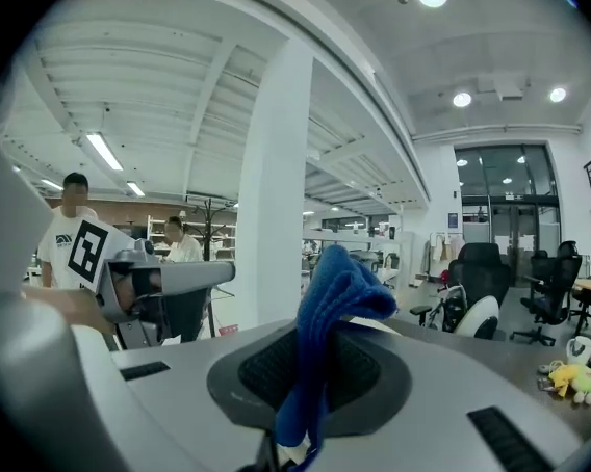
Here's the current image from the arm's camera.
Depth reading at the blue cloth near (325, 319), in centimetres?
8 centimeters

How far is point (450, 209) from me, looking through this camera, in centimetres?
339 centimeters

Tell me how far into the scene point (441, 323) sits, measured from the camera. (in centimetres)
65 centimeters

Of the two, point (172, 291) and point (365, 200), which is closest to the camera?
point (172, 291)

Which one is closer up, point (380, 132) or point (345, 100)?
point (345, 100)

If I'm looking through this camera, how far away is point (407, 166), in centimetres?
204 centimeters

